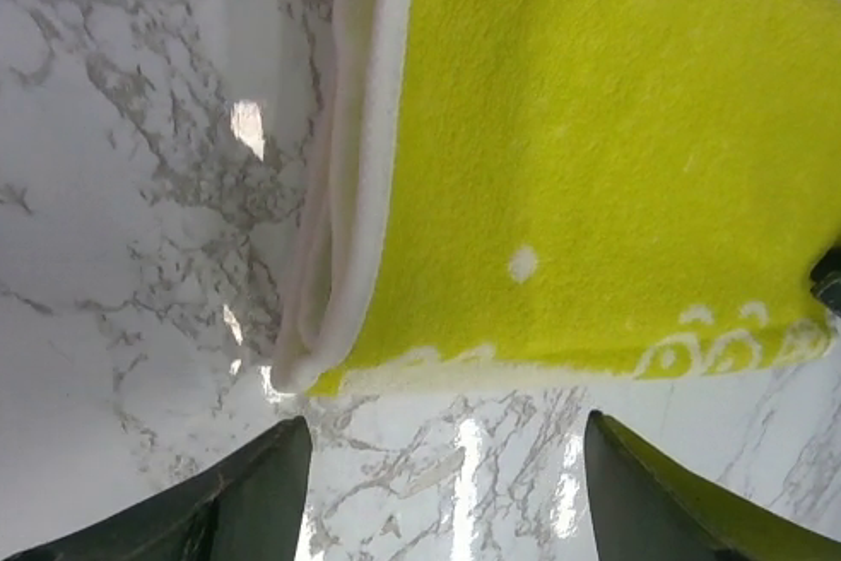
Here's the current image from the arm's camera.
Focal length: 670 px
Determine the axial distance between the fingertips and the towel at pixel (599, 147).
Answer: About 0.068 m
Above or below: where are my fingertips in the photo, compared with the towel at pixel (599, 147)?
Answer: Below
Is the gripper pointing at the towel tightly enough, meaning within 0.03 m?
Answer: No
